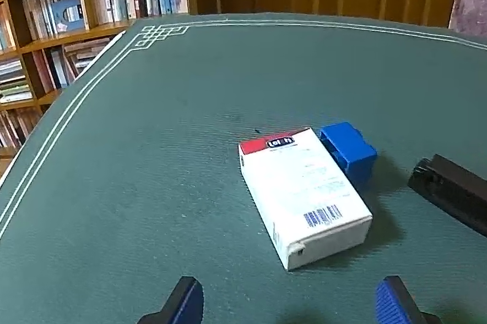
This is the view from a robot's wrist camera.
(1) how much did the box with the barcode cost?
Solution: can't tell from the photo
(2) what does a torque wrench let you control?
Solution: how tightly a fastener is turned
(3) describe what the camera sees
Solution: A white and red box lies on a green surface next to a blue object and a black object, with gripper fingertips at the bottom edge and bookshelves behind.
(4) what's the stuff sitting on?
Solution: a dark green surface with pale line trim
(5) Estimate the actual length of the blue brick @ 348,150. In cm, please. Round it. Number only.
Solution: 4
